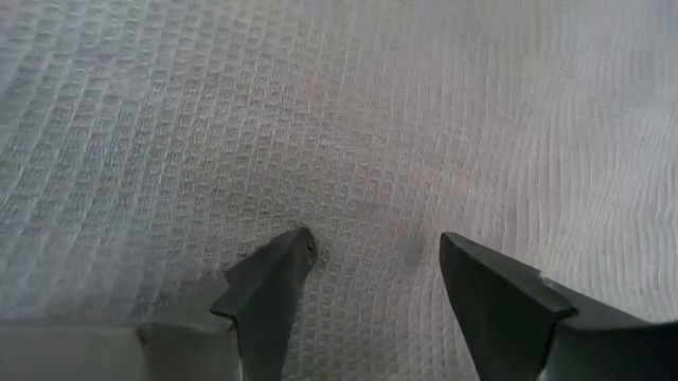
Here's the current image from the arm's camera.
Give me the depth of the surface at x=259, y=342. Measure in meters. Roughly is fine. Reply in plain English.
The estimated depth of the surface at x=259, y=342 from the camera is 0.07 meters.
Looking at this photo, is the surface at x=497, y=289 farther from the camera than the surface at x=212, y=59? True or false?
False.
I want to know how far the surface at x=144, y=278 is from the camera. Measure in meters. Roughly is fine. Reply in plain English.
The surface at x=144, y=278 sits 0.09 meters from the camera.
please estimate depth for the surface at x=59, y=184
Measure in meters. Roughly is fine. Reply in plain English.
The range from the camera to the surface at x=59, y=184 is 0.08 meters.
The surface at x=157, y=214 — depth? Measure in meters. Roughly is fine. Reply in plain English.
In camera coordinates, the surface at x=157, y=214 has a depth of 0.09 meters.
what depth is the surface at x=309, y=199 at
Measure in meters. Roughly is fine. Reply in plain English.
In this image, the depth of the surface at x=309, y=199 is roughly 0.10 meters.
